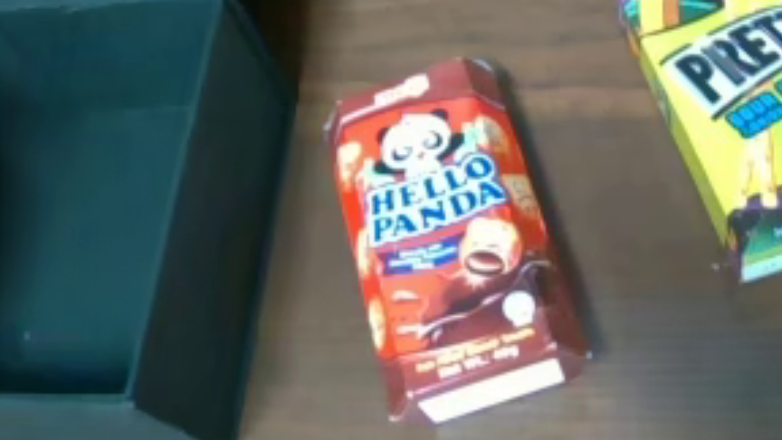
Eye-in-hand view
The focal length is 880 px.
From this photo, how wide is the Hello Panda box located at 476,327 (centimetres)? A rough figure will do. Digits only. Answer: 8
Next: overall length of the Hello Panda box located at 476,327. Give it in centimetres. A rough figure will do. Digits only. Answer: 14
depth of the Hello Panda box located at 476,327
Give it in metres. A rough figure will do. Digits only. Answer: 0.33
